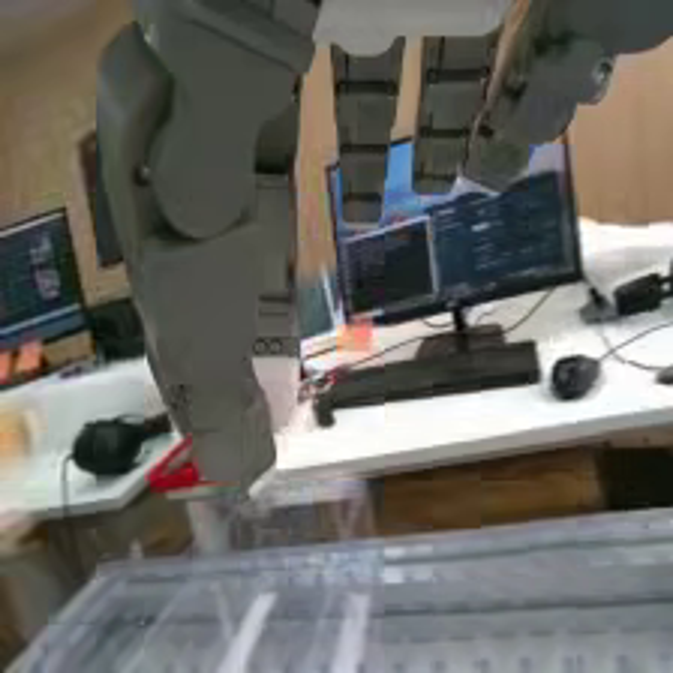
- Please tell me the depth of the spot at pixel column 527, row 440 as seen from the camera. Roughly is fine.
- 23 inches
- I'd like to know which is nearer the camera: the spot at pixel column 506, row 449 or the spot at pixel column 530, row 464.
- the spot at pixel column 506, row 449
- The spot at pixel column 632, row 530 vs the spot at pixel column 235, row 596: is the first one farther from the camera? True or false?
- false
